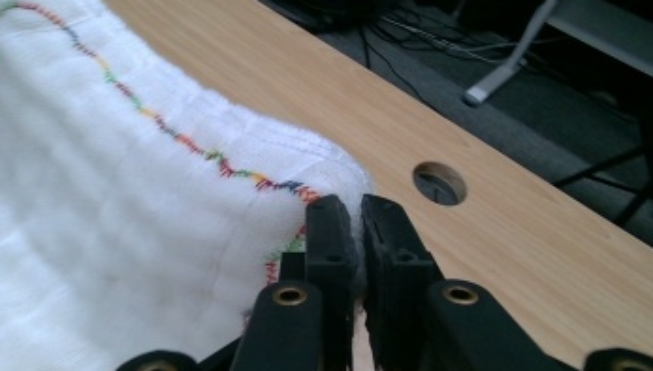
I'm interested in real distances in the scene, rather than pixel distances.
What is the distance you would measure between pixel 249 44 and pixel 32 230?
275 mm

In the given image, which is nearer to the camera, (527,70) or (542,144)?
(542,144)

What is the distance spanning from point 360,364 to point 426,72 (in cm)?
162.5

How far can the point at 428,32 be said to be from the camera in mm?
1900

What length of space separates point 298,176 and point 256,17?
14.69 inches

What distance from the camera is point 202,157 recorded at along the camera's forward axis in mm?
164

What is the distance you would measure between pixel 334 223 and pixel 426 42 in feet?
6.34

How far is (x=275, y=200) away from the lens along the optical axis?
0.13 meters

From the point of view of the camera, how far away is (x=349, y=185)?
0.447ft

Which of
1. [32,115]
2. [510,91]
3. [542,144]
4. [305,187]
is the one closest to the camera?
[305,187]

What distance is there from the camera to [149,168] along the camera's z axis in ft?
0.57

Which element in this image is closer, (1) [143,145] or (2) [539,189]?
(1) [143,145]

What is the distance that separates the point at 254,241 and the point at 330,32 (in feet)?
5.66

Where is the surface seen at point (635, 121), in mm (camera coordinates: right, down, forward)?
(1357, -281, 1827)

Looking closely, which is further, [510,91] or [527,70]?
[527,70]

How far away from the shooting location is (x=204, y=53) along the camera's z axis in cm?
39.3

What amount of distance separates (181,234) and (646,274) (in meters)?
0.37

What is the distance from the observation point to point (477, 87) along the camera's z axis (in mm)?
1659

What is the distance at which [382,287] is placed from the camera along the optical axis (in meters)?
0.08

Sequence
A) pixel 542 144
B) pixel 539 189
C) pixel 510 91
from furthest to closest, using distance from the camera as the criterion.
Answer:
pixel 510 91 → pixel 542 144 → pixel 539 189

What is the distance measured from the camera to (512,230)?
33.5 centimetres

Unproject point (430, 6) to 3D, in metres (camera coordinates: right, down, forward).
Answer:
(0.509, -0.880, 2.050)

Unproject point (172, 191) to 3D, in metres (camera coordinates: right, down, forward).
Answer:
(-0.063, 0.002, 0.167)
